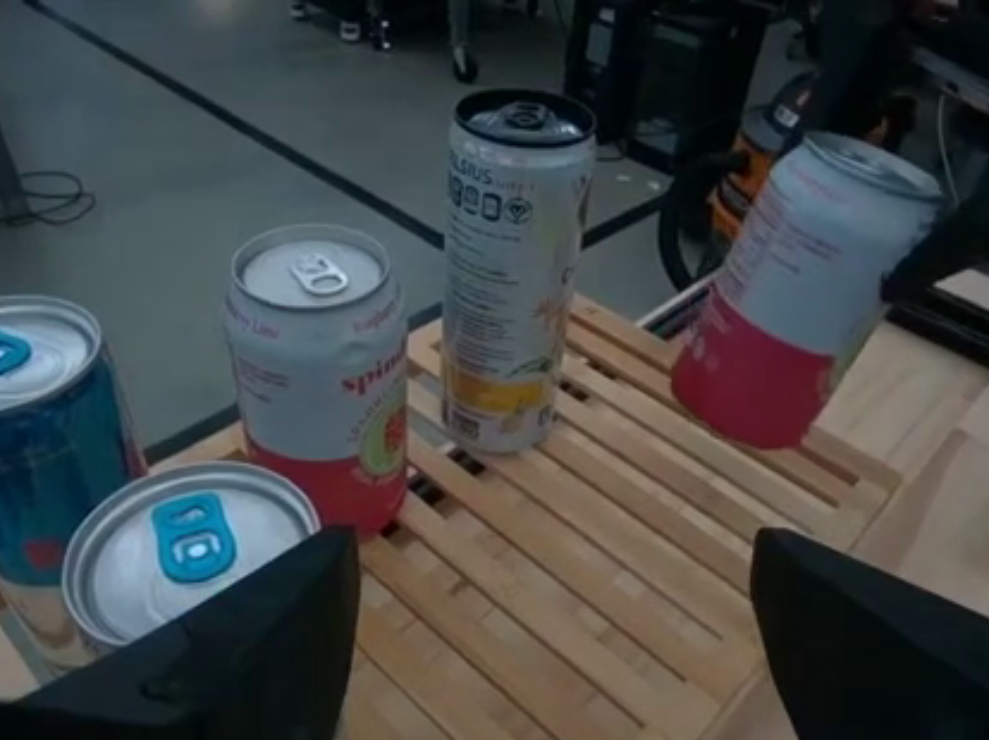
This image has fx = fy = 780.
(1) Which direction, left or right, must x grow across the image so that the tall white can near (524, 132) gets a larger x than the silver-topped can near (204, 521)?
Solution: right
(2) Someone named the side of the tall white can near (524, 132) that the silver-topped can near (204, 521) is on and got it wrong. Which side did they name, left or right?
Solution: right
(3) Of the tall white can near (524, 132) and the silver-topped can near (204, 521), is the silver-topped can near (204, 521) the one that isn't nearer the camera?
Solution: no
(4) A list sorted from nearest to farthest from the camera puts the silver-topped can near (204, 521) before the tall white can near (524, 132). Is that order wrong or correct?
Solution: correct
